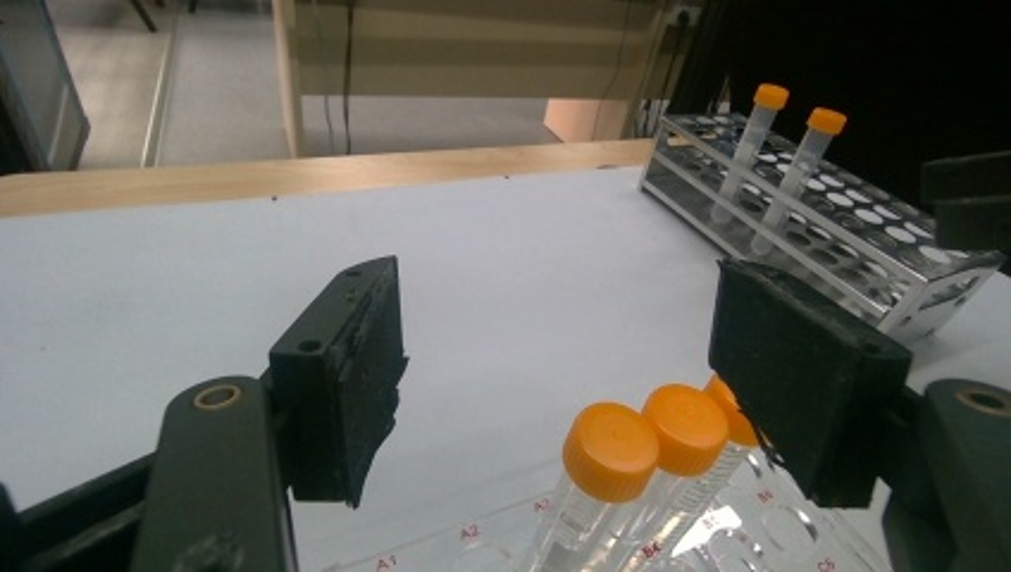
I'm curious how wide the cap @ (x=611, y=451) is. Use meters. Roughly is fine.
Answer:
0.02
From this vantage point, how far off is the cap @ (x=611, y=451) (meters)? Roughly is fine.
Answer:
0.12
